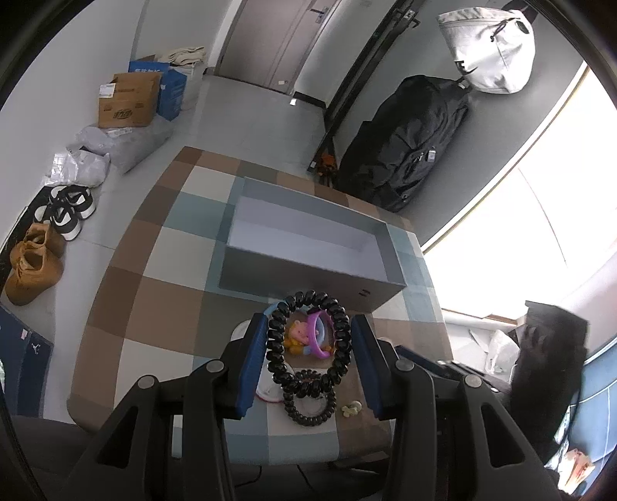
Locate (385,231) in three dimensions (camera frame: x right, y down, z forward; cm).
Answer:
(9.6, -3.9, 28.2)

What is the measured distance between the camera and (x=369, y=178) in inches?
22.58

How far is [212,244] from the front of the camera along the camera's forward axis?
9.37 inches

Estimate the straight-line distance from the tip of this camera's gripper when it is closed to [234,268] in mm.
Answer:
92

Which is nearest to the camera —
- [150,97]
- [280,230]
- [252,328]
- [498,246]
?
[252,328]

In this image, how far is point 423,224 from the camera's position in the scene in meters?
0.545

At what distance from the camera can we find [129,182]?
0.696 m

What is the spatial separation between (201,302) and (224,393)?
0.489 feet

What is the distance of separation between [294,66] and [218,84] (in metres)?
0.757

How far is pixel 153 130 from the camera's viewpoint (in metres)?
0.756

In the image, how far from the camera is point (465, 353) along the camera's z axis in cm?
100.2

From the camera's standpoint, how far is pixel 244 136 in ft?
3.895

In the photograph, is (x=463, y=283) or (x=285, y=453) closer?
(x=285, y=453)

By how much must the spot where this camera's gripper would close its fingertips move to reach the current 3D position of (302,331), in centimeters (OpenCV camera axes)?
(-0.5, 2.6, 7.4)

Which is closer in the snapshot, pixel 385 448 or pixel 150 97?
pixel 385 448

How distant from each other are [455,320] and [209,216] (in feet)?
3.720

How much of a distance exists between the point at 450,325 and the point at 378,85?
1312mm

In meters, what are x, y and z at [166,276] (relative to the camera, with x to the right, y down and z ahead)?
(-0.132, 0.013, 0.195)

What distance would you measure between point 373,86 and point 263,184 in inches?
48.04

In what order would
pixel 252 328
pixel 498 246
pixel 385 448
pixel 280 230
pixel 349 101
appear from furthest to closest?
pixel 349 101 > pixel 498 246 > pixel 280 230 > pixel 385 448 > pixel 252 328

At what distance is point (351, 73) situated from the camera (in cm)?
154.2

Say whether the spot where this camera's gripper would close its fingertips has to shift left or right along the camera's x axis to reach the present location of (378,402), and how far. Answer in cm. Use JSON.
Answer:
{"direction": "right", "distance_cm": 2.2}

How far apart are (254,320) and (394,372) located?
6.6 centimetres

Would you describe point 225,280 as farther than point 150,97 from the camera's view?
No

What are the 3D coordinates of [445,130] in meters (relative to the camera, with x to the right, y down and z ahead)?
(0.313, -0.303, 0.413)

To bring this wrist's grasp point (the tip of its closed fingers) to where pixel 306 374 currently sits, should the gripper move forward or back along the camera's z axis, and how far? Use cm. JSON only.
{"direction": "forward", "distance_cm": 5.9}

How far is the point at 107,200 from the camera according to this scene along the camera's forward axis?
2.011 ft
